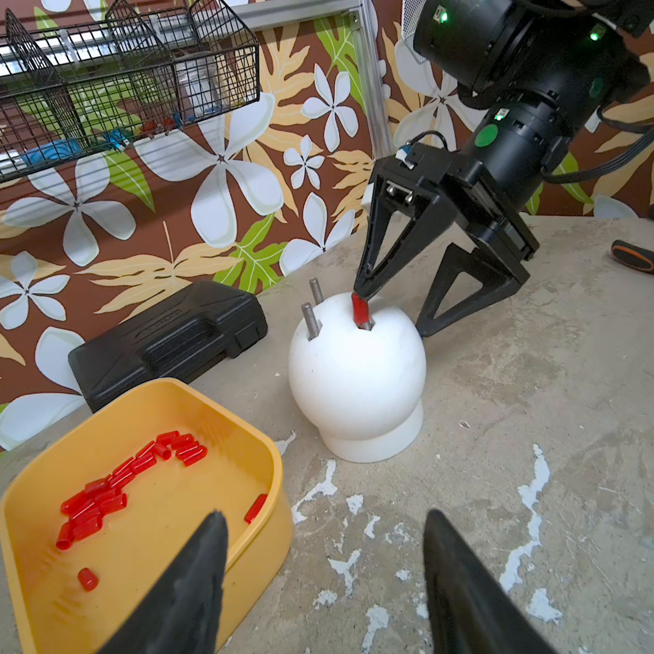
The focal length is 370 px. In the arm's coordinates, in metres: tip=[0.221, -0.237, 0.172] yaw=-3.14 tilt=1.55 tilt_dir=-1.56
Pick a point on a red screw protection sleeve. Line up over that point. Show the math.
Red screw protection sleeve: at (359, 308)
Spot straight below the gripper: below the picture
Offset right in the picture ≈ 0.014 m
Offset up in the picture ≈ 0.177 m
Picture right, in the arm's axes = (cos(yaw), sin(yaw)) = (cos(-3.14), sin(-3.14)) = (-1.000, -0.002)
Picture up, in the arm's axes = (-sin(yaw), cos(yaw)) = (0.002, -1.000)
Move = offset right × picture right + offset up × picture up = 0.014 × (-1.000, -0.002) + 0.177 × (0.002, -1.000) = (-0.014, -0.177) m
Goal = tip + move = (0.221, -0.237) + (-0.014, -0.177) = (0.207, -0.414) m
Distance to move = √((-0.014)² + (-0.177)²) = 0.178 m
Lined up before moving (within 0.02 m)? 0.178 ≥ 0.02, so no
